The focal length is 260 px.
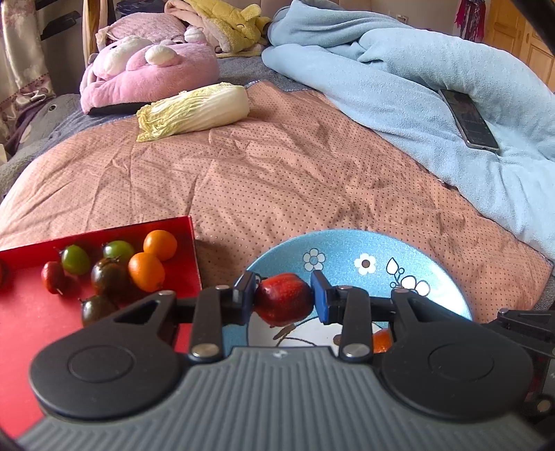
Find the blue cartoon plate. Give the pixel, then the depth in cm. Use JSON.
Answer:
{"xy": [350, 250], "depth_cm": 24.1}

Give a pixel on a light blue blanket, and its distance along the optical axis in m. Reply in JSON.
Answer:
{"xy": [416, 76], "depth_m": 0.417}

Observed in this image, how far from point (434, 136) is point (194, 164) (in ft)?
1.16

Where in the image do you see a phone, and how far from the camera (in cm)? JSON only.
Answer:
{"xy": [468, 118], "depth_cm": 35.0}

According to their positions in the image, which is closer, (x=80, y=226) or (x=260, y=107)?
(x=80, y=226)

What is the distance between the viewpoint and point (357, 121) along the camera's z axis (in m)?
0.43

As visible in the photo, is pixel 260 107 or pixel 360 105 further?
pixel 260 107

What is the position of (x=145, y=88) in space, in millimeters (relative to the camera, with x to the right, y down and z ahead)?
(-277, -255, 428)

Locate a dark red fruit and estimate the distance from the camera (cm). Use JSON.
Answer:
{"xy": [283, 303], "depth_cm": 12.6}

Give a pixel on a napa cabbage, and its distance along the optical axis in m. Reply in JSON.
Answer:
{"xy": [194, 111], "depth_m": 0.391}

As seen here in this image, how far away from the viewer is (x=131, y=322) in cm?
7.3

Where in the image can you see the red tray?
(28, 323)

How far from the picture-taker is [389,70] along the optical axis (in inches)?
17.85

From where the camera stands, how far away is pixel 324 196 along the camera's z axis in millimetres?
304

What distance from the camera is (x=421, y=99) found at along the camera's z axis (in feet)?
1.20

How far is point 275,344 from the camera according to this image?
0.598 ft

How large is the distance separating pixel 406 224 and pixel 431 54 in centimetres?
35.9

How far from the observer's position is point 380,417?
35 mm

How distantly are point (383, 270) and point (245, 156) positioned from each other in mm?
244

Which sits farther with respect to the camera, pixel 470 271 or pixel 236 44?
pixel 236 44

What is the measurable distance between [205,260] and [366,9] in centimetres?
230.7

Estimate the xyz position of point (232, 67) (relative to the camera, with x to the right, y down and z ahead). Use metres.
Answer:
(-0.175, -0.534, 0.822)

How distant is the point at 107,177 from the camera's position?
313 millimetres
